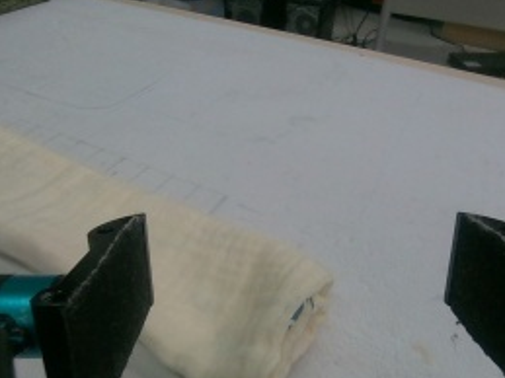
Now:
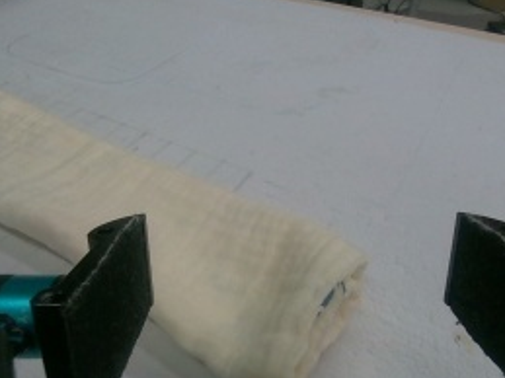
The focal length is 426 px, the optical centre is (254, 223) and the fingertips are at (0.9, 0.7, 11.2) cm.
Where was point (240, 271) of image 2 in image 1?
[217, 290]
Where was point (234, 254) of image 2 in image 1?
[211, 273]
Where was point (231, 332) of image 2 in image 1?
[209, 347]
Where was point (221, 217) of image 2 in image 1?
[198, 238]
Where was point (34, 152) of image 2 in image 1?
[15, 175]
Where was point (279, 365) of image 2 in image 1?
[254, 374]
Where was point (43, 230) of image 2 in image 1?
[28, 250]
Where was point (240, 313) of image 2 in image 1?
[218, 329]
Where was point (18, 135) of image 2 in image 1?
out of view
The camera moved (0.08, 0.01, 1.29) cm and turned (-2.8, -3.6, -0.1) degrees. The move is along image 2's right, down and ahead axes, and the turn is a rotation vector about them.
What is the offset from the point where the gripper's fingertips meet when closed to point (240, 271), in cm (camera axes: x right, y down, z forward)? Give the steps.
Same point in image 1: (217, 290)
Lens distortion: small
Without the rotation = (217, 290) rotated by (2.8, 3.6, 0.1) degrees = (244, 269)
Disparity in x = 244 - 240 = 4 px, too small to triangulate
Depth by eye ≈ 17.2 cm
Right of the camera = (x - centre x) × depth / focal length = (240 - 254) × 17.2 / 426 = -0.6 cm
Down from the camera = (y - centre y) × depth / focal length = (271 - 223) × 17.2 / 426 = 1.9 cm
Offset = (right, down, depth) - fingertips = (-0.6, 1.9, 17.2) - (0.9, 0.7, 11.2) = (-1.5, 1.2, 6.0) cm
If I closed now, would that point be between the fingertips? no
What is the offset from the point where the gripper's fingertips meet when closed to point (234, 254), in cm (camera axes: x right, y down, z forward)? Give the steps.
Same point in image 1: (211, 273)
Lens distortion: small
Without the rotation = (211, 273) rotated by (2.8, 3.6, 0.1) degrees = (238, 252)
Disparity in x = 238 - 234 = 4 px, too small to triangulate
Depth by eye ≈ 17.7 cm
Right of the camera = (x - centre x) × depth / focal length = (234 - 254) × 17.7 / 426 = -0.8 cm
Down from the camera = (y - centre y) × depth / focal length = (254 - 223) × 17.7 / 426 = 1.3 cm
Offset = (right, down, depth) - fingertips = (-0.8, 1.3, 17.7) - (0.9, 0.7, 11.2) = (-1.7, 0.6, 6.5) cm
If I closed now, would that point be between the fingertips? no
